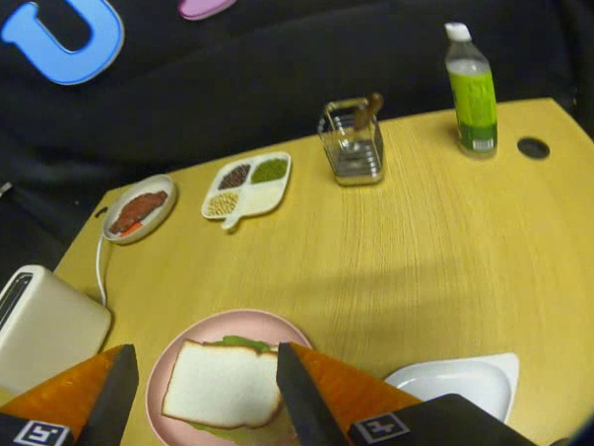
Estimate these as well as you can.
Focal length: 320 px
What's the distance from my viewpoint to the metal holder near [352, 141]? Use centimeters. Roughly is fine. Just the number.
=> 43
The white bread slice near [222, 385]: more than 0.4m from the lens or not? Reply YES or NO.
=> NO
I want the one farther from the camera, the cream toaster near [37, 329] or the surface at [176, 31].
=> surface at [176, 31]
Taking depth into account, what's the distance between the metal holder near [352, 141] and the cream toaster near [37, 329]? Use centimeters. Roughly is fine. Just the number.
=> 52
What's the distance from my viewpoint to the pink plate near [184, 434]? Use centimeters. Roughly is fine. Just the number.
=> 26
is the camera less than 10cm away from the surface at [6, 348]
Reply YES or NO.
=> NO
